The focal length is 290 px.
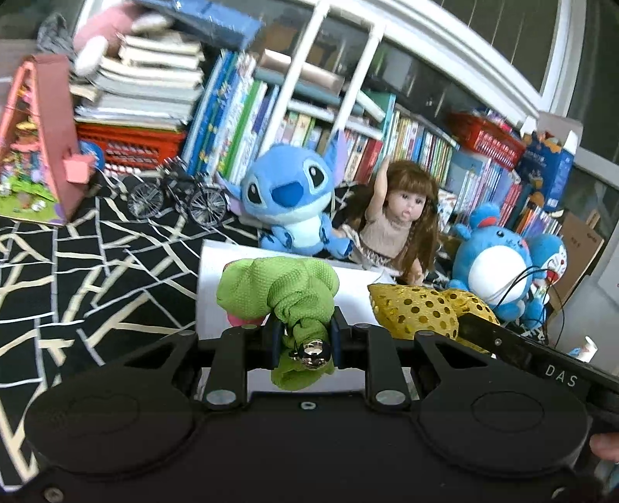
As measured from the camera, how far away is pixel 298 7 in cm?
54.7

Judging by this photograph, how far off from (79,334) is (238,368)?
248 mm

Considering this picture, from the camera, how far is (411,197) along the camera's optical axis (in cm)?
48.2

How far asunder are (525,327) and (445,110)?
2.220 ft

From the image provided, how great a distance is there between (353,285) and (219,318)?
0.257 m

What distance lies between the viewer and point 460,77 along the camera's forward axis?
2.130ft

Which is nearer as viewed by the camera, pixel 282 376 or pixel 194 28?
pixel 282 376

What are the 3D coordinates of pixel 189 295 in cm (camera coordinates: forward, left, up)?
(32.0, 14.0, -6.1)

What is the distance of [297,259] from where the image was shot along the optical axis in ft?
0.443

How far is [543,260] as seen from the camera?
55.6cm

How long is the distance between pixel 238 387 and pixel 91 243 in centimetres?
38.0

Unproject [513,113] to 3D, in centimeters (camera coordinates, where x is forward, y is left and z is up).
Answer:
(72.0, -70.2, 44.4)

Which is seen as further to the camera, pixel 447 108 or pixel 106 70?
pixel 447 108

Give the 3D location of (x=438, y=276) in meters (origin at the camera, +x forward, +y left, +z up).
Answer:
(0.603, -0.297, -0.072)

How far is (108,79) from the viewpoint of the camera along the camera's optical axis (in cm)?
32.9

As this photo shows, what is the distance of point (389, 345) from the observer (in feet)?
0.274

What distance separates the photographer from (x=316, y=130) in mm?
537

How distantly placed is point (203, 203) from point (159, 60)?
268mm

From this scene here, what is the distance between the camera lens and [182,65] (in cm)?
37.9

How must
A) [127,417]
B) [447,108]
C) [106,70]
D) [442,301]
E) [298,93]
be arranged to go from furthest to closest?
[447,108] > [298,93] > [106,70] > [442,301] > [127,417]

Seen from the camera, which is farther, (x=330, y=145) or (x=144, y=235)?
(x=330, y=145)

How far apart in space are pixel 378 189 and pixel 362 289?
0.178 metres

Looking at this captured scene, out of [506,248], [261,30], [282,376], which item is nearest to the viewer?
[282,376]
